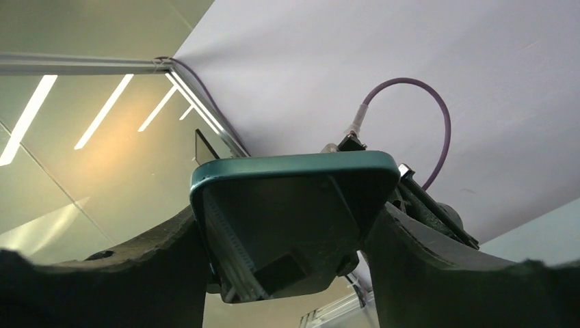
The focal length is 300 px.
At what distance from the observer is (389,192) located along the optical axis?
0.104 meters

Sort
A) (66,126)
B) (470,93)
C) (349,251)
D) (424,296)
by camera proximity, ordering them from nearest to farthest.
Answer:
1. (424,296)
2. (349,251)
3. (470,93)
4. (66,126)

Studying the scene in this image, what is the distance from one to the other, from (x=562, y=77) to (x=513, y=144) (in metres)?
0.165

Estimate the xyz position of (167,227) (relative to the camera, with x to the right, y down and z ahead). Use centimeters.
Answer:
(-4.2, 2.1, 9.9)

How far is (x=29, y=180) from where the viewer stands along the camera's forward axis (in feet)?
4.013

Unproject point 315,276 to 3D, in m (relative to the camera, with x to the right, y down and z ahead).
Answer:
(0.012, 0.057, 0.150)

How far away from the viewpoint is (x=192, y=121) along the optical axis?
3.086 feet

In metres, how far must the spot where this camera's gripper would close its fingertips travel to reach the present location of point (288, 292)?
0.051

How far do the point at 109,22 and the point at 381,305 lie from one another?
128.7cm

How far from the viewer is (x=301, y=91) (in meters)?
0.805

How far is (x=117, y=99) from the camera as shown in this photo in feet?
3.304

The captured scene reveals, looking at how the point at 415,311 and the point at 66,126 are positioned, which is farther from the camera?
the point at 66,126

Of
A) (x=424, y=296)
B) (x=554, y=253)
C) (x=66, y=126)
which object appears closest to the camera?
(x=424, y=296)

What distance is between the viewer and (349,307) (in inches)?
35.73

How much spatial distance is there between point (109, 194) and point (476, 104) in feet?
4.132

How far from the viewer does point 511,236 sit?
2.269 ft

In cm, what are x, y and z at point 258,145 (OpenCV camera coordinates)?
(-10.2, -5.6, 89.2)

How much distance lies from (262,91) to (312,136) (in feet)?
0.624

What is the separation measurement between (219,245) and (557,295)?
10.1 cm

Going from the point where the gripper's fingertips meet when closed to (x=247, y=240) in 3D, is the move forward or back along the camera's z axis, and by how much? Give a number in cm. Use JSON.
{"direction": "back", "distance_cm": 3.3}

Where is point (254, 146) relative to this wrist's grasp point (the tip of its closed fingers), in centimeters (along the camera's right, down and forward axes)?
(-11.4, -7.2, 74.8)

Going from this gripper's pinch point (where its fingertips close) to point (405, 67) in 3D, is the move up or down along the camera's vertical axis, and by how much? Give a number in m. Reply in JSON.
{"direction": "up", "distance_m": 0.253}

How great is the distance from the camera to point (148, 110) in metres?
0.982

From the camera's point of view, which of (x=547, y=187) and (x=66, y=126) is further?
(x=66, y=126)

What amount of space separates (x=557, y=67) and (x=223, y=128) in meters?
0.822

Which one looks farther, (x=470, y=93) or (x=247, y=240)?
(x=470, y=93)

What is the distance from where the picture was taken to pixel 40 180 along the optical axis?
3.950 ft
